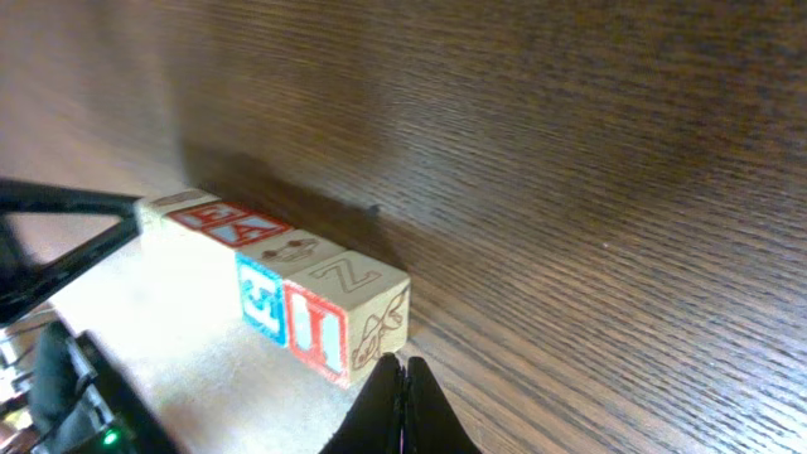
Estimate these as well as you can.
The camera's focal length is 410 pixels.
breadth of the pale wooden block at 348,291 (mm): 41
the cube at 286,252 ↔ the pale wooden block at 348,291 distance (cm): 3.6
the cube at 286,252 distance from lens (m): 0.150
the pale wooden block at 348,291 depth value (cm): 12.6
